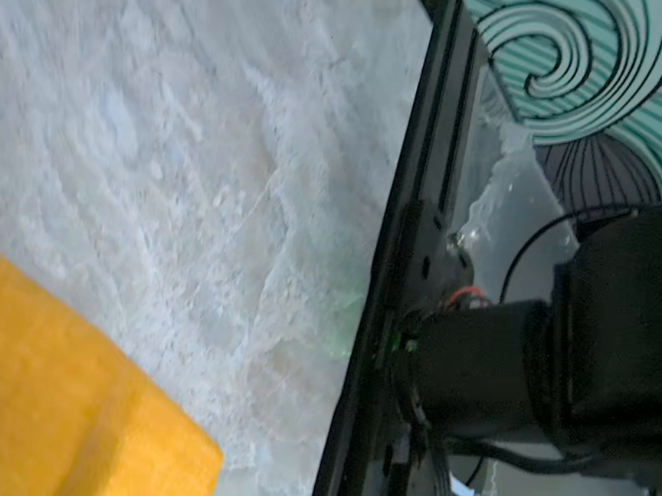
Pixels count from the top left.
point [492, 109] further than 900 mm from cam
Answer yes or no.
No.

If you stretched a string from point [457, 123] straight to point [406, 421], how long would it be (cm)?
22.3 cm.

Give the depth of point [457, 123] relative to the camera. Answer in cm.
41.6 cm.

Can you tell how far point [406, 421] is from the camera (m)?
0.272 m.

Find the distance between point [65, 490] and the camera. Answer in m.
0.118 m.

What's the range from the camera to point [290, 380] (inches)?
9.0 in.

